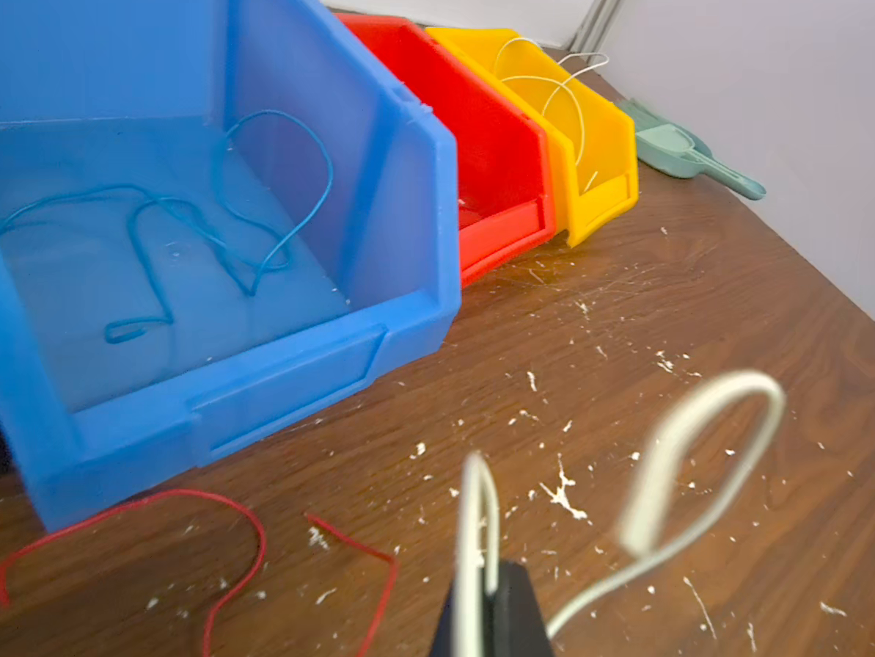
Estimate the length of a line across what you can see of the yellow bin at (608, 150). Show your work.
True size: about 19.1 cm
Edge pixels: (498, 29), (620, 213)
Size in the image = sqrt((620 - 498)^2 + (213 - 29)^2) = 221 px
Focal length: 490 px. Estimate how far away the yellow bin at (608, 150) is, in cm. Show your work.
Depth = focal length * true size / size in the image = 490 * 19.1 / 221 = 42.3 cm
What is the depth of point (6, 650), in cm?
14.2
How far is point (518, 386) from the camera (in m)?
0.282
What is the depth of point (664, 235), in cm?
48.3
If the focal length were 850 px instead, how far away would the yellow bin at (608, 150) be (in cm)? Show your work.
Depth = focal length * true size / size in the image = 850 * 19.1 / 221 = 73.5 cm
